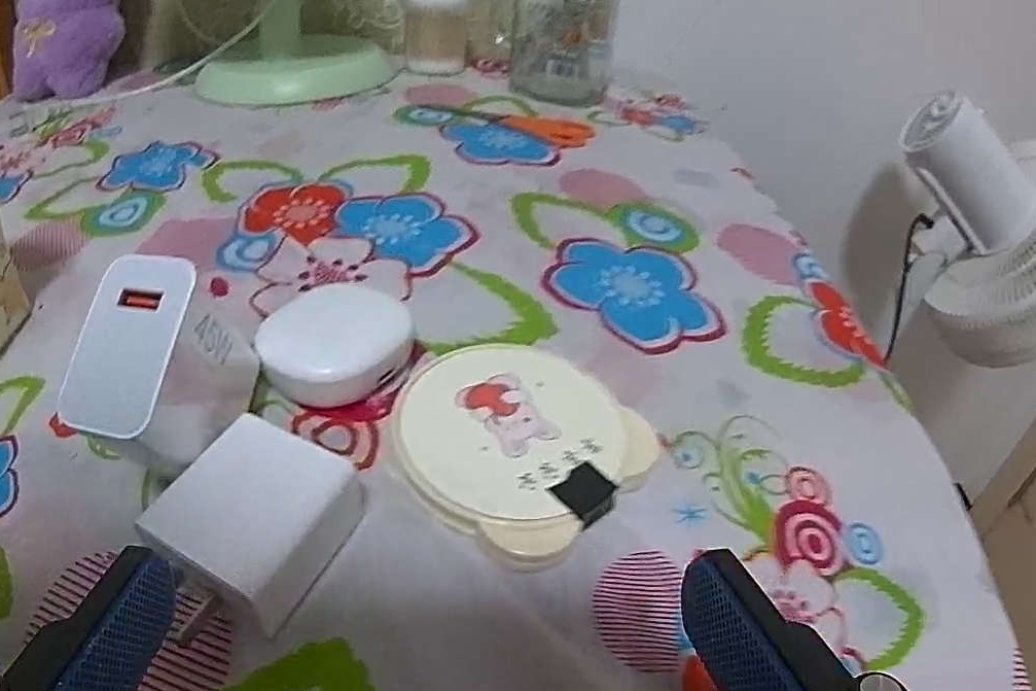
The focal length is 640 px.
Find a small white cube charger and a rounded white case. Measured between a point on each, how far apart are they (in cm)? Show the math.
Small white cube charger: pixel (257, 516), depth ≈ 14.4 cm
Rounded white case: pixel (334, 341), depth ≈ 20.3 cm
Gap in the image plane ≈ 4.6 cm
Depth gap = 20.3 - 14.4 = 5.9 cm
Total distance = √(gap in the image plane² + depth gap²) = √(4.6² + 5.9²) = 7.5 cm
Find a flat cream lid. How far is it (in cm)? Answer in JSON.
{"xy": [514, 459], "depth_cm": 18.0}
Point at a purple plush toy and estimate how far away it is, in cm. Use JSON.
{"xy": [67, 1], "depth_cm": 44.7}
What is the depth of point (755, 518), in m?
0.174
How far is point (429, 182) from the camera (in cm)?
33.4
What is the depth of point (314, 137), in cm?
38.5
